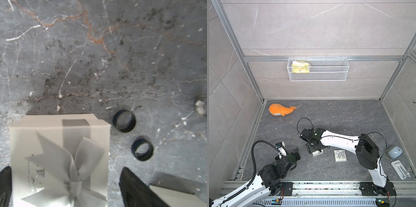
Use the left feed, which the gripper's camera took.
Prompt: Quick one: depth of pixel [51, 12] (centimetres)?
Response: Approx. 9.8 centimetres

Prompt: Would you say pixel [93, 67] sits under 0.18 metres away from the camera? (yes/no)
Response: Yes

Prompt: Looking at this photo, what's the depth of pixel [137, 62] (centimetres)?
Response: Approx. 13.6 centimetres

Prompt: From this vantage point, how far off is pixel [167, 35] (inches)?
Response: Approx. 5.6 inches

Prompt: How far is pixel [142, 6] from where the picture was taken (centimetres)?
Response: Approx. 12.6 centimetres

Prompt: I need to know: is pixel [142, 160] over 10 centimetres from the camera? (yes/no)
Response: Yes

